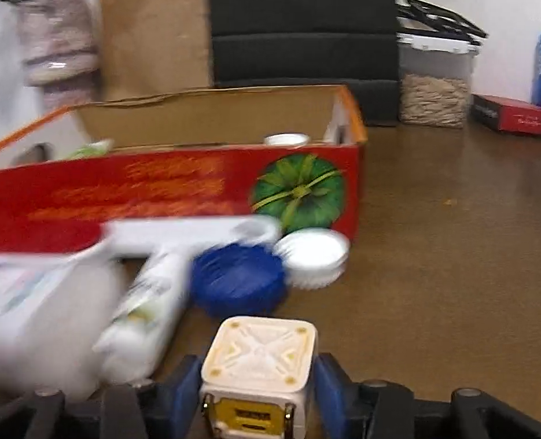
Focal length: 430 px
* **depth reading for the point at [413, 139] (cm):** 50
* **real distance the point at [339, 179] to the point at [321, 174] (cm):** 1
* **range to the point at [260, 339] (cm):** 14
